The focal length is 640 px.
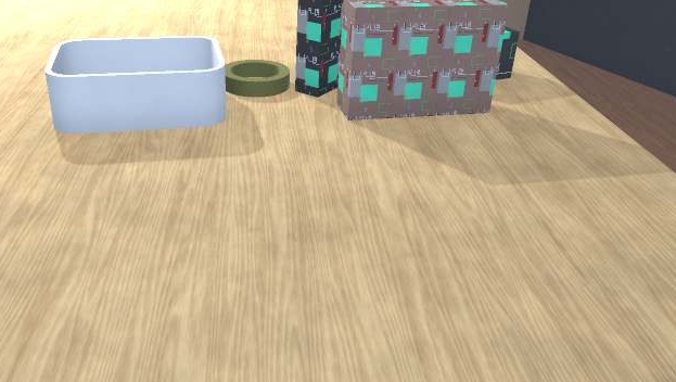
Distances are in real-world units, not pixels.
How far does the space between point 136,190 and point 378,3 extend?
389mm

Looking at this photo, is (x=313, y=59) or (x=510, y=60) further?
(x=510, y=60)

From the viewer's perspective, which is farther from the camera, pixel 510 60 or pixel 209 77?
pixel 510 60

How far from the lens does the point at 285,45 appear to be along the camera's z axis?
1174 millimetres

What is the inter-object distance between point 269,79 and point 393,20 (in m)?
0.209

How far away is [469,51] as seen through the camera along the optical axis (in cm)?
87.2

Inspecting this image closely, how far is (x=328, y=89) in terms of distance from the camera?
963 millimetres

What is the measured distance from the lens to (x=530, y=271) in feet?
1.940

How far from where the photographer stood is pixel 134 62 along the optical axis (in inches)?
36.22

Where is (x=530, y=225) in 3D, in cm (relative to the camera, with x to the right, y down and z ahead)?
(19.2, 3.4, 66.3)

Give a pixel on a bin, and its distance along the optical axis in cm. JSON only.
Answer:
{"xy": [136, 91], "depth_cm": 78.3}

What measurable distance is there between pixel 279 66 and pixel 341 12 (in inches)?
5.10

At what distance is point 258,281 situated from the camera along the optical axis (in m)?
0.551

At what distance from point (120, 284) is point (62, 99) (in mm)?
340

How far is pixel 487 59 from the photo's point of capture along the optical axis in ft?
2.902

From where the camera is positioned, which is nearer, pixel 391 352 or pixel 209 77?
pixel 391 352

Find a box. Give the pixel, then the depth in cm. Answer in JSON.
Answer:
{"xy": [419, 55], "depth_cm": 85.6}

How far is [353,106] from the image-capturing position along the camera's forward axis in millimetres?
867

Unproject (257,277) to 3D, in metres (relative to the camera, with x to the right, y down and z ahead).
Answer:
(-0.070, 0.075, 0.556)
